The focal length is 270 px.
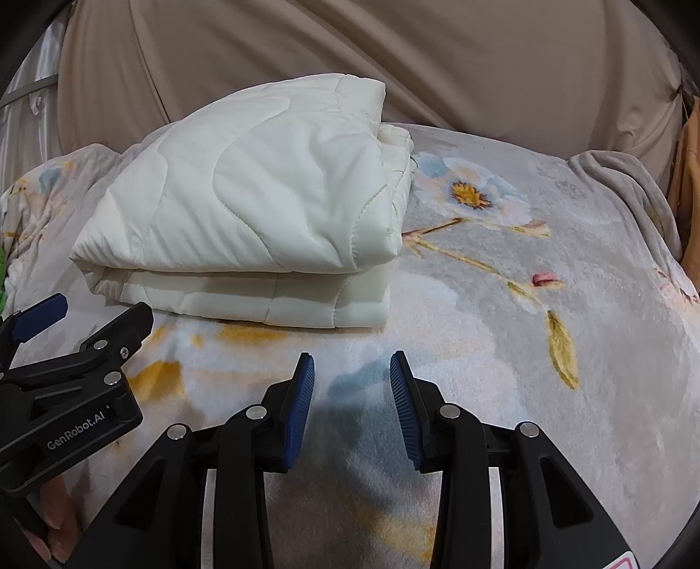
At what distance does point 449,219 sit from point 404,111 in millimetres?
320

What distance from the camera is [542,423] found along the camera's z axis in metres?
0.111

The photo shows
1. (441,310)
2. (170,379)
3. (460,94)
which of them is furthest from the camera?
(460,94)

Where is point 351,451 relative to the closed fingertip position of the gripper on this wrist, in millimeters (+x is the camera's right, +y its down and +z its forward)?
(-1, 35, -20)

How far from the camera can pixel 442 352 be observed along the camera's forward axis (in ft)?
0.492

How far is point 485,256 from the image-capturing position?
0.700 ft

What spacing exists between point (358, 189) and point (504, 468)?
12.0cm

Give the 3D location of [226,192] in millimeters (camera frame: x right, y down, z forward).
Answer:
(-62, -51, 119)

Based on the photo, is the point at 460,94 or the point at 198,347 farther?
the point at 460,94

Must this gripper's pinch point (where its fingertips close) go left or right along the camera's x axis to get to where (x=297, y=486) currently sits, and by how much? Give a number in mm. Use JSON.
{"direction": "left", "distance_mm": 24}

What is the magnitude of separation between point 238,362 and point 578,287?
285mm

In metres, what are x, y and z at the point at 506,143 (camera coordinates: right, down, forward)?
(0.312, -0.300, 0.417)

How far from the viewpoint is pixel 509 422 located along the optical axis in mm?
115

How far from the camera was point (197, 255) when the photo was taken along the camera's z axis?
124mm

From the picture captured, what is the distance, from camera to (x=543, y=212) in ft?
0.901

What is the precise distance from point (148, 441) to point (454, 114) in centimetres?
60.6

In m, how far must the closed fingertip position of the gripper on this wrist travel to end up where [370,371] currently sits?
0.016

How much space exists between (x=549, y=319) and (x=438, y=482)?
146mm

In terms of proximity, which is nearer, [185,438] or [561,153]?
[185,438]

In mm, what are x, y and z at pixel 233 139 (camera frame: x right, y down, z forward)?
(-70, -92, 134)

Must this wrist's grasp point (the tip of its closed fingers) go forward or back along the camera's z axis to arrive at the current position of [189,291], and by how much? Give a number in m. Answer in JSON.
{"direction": "forward", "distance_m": 0.024}

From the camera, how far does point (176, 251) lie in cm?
12.5

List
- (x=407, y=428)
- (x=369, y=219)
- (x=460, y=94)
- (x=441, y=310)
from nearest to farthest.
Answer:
(x=407, y=428) < (x=369, y=219) < (x=441, y=310) < (x=460, y=94)

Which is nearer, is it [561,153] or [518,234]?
[518,234]

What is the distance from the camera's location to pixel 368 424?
4.68 inches

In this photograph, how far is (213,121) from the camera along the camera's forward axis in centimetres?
14.7

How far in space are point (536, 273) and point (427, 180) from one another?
166mm
